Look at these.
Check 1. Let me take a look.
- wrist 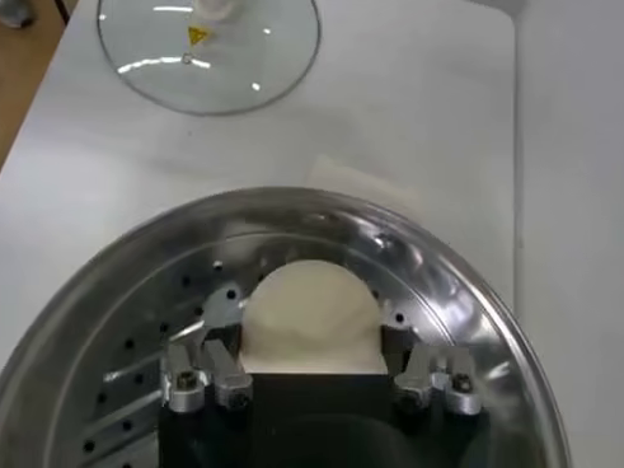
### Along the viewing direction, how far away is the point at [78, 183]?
447 mm

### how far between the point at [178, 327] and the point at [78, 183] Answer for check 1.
263 mm

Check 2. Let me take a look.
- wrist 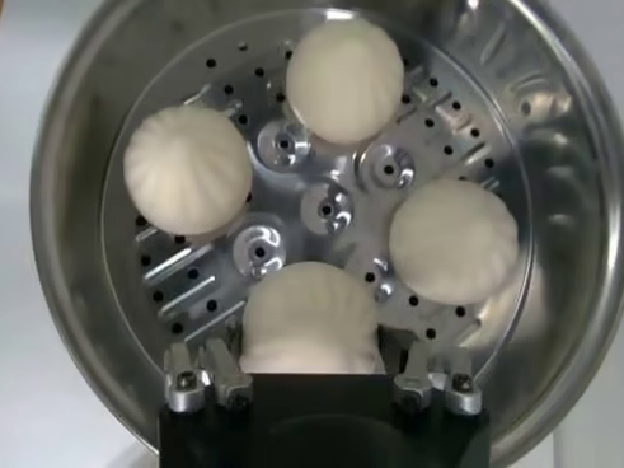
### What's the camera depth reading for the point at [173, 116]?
236 mm

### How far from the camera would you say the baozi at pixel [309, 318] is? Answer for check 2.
226 mm

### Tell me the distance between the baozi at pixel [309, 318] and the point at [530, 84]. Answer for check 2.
190 mm

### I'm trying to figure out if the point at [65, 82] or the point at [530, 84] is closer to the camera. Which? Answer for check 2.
the point at [65, 82]

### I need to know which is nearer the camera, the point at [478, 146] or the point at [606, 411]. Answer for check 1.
the point at [606, 411]

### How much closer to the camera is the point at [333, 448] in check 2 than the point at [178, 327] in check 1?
154 mm

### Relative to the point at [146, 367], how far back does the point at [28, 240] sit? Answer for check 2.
156 mm

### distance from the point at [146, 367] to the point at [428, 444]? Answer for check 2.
160 mm

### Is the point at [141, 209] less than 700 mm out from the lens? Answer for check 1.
yep

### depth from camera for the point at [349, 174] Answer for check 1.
509 mm

